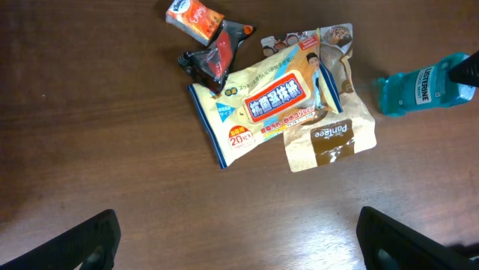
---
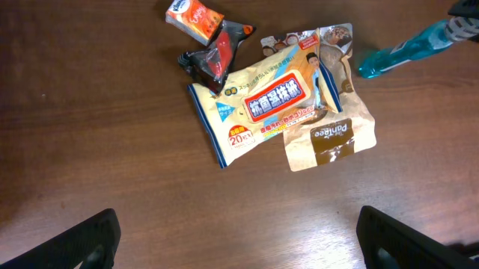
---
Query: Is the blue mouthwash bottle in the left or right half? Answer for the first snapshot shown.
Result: right
